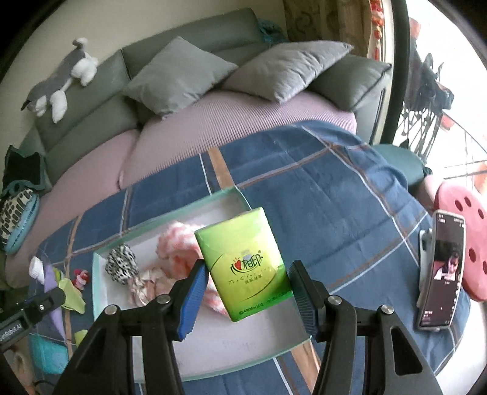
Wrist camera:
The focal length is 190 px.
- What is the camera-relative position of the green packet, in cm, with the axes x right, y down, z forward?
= (-0.4, 2.0, 10.9)
